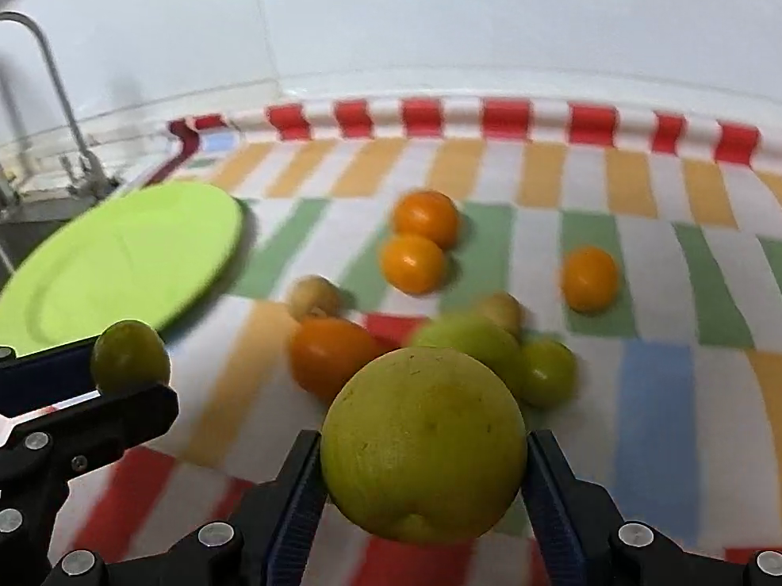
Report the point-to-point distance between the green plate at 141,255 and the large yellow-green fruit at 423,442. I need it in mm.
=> 322
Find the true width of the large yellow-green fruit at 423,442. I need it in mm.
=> 45
